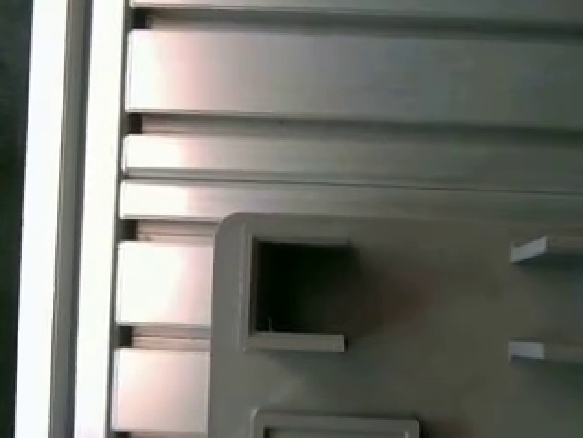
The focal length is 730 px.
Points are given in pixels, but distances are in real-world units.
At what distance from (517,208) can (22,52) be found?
109.0 cm

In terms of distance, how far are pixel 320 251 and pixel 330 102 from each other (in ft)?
0.187

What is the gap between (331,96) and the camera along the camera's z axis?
28.0 cm

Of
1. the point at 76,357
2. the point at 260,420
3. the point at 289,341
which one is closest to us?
the point at 289,341

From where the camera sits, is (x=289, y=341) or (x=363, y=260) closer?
(x=289, y=341)

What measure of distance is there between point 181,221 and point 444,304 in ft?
0.338

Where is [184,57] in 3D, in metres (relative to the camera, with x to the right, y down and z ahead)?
(-0.040, -0.060, 0.285)

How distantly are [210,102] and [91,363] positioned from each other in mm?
108

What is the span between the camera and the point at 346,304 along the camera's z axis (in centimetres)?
26.3

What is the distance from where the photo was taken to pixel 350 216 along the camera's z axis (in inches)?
10.84

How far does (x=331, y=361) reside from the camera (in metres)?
0.261

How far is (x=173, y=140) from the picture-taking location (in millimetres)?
282

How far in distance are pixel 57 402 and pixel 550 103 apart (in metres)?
0.216

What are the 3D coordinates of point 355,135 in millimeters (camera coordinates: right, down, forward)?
(24, -31, 280)

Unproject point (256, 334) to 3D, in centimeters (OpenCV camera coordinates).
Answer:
(-1.1, 3.6, 22.7)

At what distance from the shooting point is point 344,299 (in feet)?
0.865

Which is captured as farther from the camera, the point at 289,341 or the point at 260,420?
the point at 260,420

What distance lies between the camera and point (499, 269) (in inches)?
10.35

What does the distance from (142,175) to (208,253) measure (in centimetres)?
4.0

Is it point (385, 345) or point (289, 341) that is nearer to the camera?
point (289, 341)

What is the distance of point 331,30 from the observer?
0.944 ft

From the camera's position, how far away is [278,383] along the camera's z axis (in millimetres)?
260

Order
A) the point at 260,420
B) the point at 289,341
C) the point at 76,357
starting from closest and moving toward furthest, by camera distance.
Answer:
1. the point at 289,341
2. the point at 260,420
3. the point at 76,357
